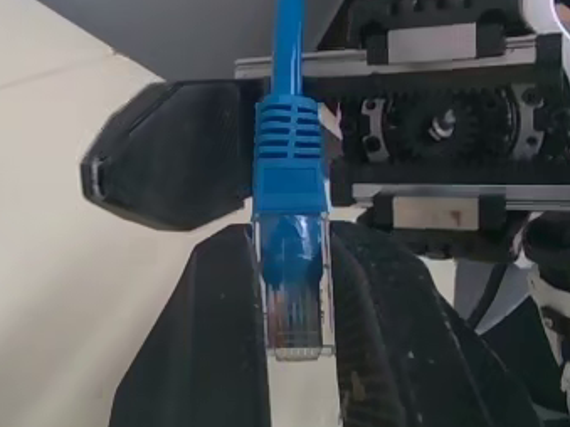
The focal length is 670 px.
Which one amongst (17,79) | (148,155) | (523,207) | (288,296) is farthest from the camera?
(17,79)

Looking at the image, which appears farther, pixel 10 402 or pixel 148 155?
pixel 10 402

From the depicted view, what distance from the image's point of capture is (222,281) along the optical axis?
0.080m

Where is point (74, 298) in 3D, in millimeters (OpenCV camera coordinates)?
(-113, 46, 352)

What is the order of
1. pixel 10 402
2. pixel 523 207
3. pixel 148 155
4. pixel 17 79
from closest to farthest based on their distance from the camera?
pixel 148 155 → pixel 523 207 → pixel 10 402 → pixel 17 79

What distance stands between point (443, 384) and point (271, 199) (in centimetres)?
4.1

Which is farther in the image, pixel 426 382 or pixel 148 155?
pixel 148 155

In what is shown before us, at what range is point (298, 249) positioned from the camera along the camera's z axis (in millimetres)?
94

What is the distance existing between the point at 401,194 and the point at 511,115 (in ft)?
0.100

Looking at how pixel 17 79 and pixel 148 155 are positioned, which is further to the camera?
pixel 17 79

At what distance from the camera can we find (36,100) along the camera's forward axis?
501 millimetres

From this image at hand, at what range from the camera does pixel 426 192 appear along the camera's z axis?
15.6cm

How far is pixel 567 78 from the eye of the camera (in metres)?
0.148

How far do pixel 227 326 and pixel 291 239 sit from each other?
2.6 cm

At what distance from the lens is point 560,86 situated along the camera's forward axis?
145 mm

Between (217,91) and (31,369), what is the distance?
22.1 cm

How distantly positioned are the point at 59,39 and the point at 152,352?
2.030 ft

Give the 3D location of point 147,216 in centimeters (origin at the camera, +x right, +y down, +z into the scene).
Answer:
(-2.5, 0.0, 11.9)

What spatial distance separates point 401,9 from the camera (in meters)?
0.145

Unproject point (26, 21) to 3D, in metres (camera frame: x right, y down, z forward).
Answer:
(-0.251, -0.187, 0.619)

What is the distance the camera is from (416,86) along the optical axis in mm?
148

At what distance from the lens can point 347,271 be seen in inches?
3.37
